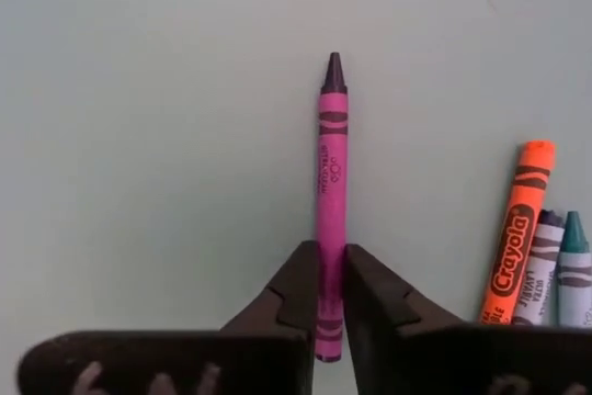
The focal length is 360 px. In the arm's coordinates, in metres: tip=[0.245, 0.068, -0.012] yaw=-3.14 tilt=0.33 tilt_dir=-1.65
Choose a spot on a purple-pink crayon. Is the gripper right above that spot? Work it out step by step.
Purple-pink crayon: pixel (332, 175)
Going straight down, the gripper lands at: (323, 255)
Error right in the image ≈ 0.001 m
Error up in the image ≈ 0.026 m
Image right, in the arm's axes = (cos(yaw), sin(yaw)) = (cos(-3.14), sin(-3.14)) = (-1.000, -0.002)
Image up, in the arm's axes = (-sin(yaw), cos(yaw)) = (0.002, -1.000)
Move = error right × image right + error up × image up = 0.001 × (-1.000, -0.002) + 0.026 × (0.002, -1.000) = (-0.001, -0.026) m
New position = tip + move = (0.245, 0.068) + (-0.001, -0.026) = (0.244, 0.042) m
Length of the move = √((-0.001)² + (-0.026)²) = 0.026 m
Lined up (within 0.02 m)? 0.026 ≥ 0.02, so no
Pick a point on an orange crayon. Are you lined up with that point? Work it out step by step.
Orange crayon: pixel (515, 247)
Going straight down, the gripper lands at: (323, 255)
Error right in the image ≈ 0.061 m
Error up in the image ≈ 0.004 m
Image right, in the arm's axes = (cos(yaw), sin(yaw)) = (cos(-3.14), sin(-3.14)) = (-1.000, -0.002)
Image up, in the arm's axes = (-sin(yaw), cos(yaw)) = (0.002, -1.000)
Move = error right × image right + error up × image up = 0.061 × (-1.000, -0.002) + 0.004 × (0.002, -1.000) = (-0.061, -0.004) m
New position = tip + move = (0.245, 0.068) + (-0.061, -0.004) = (0.184, 0.064) m
Length of the move = √((-0.061)² + (-0.004)²) = 0.061 m
Lined up (within 0.02 m)? 0.061 ≥ 0.02, so no
